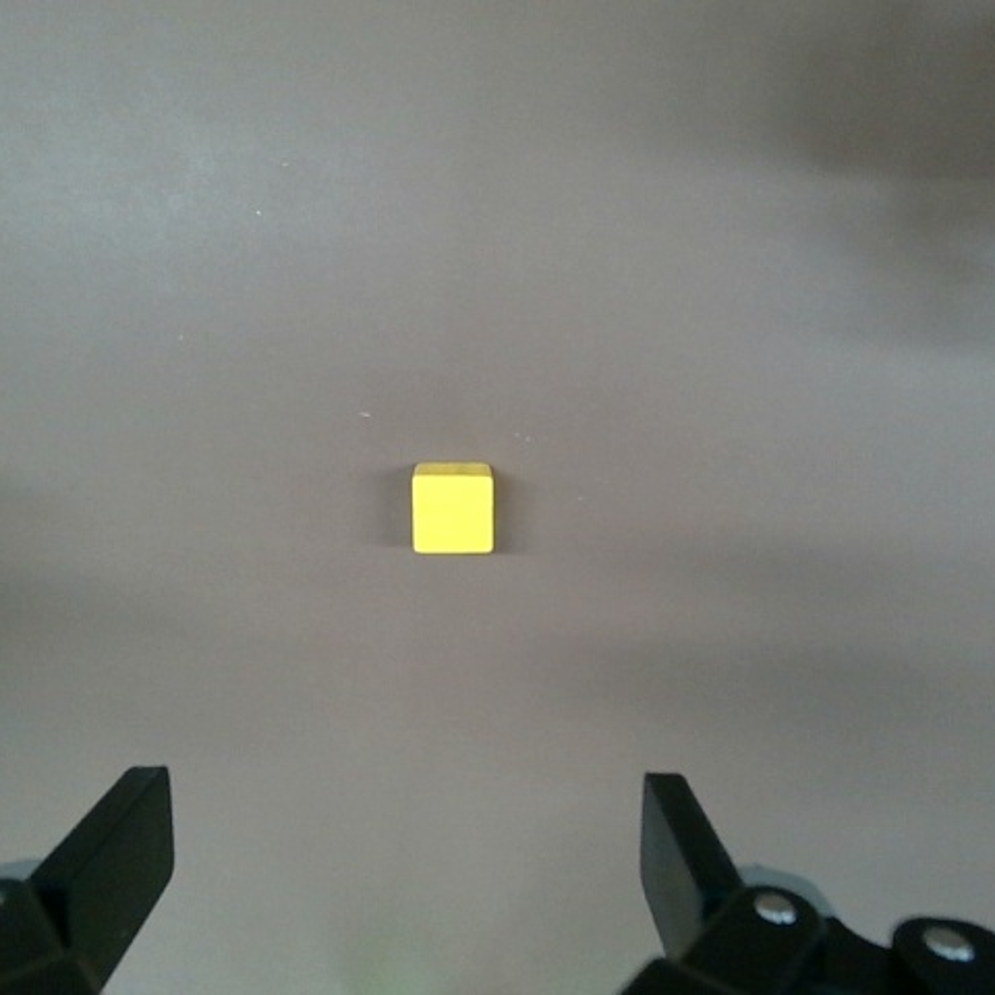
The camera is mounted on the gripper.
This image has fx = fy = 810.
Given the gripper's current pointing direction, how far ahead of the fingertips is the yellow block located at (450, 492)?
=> 334 millimeters.
